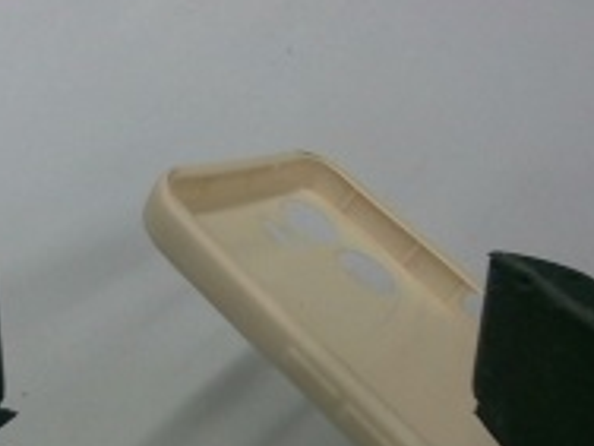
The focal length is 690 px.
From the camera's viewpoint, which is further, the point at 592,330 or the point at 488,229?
the point at 488,229

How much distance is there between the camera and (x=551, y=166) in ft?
1.123

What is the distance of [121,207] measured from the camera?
26.6 centimetres

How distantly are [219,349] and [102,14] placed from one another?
0.634 feet

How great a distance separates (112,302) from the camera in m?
0.239

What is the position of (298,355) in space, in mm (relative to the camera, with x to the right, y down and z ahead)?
(0, 26, 134)

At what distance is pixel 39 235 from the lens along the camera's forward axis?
0.249m

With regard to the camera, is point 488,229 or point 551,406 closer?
point 551,406

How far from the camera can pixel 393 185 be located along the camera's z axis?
0.310 meters

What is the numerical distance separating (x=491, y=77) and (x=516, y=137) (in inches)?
1.66

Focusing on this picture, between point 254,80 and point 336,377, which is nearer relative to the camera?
point 336,377

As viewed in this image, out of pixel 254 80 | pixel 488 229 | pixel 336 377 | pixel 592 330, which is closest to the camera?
pixel 592 330

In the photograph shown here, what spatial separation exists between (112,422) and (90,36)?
197 mm

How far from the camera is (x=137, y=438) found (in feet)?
0.695

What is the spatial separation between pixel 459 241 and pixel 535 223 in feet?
0.133

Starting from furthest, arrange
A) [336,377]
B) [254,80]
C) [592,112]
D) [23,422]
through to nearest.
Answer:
[592,112] → [254,80] → [23,422] → [336,377]

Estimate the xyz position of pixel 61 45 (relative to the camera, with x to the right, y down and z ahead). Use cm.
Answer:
(-11.3, -8.5, 31.8)

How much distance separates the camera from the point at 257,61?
13.49 inches

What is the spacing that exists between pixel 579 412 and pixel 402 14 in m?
0.337

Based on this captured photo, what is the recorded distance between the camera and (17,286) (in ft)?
0.764

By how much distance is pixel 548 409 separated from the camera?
0.302ft

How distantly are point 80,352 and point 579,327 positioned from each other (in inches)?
6.96

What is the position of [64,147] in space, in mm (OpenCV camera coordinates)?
(-98, -32, 279)
